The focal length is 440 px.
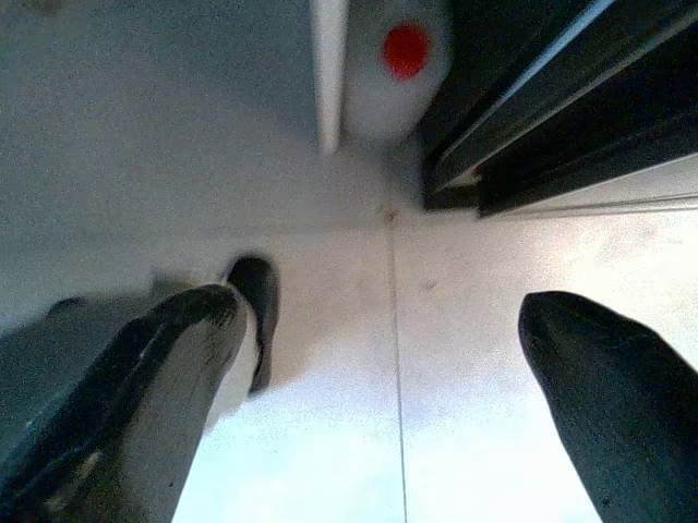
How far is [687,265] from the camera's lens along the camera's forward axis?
2.165 ft

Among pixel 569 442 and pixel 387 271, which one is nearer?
pixel 569 442

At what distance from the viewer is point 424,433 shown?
63.8 centimetres

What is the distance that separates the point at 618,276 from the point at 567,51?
54.8 cm

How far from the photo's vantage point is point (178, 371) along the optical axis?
72 mm

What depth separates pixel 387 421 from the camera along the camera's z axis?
2.082 feet

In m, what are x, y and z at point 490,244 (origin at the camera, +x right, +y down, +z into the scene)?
(0.205, -0.023, 0.629)

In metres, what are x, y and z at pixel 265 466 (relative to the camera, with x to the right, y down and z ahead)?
(-0.119, 0.298, 0.631)

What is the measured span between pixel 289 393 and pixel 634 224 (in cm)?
57.0

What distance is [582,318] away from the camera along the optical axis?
0.268ft

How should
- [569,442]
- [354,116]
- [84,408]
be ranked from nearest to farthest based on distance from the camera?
[84,408] → [569,442] → [354,116]

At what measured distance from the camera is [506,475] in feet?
2.140

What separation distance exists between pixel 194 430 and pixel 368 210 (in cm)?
54.9

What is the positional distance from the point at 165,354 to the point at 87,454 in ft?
0.057

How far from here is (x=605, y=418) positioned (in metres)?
0.072

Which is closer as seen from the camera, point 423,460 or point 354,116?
point 354,116

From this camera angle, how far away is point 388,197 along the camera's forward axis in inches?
24.34
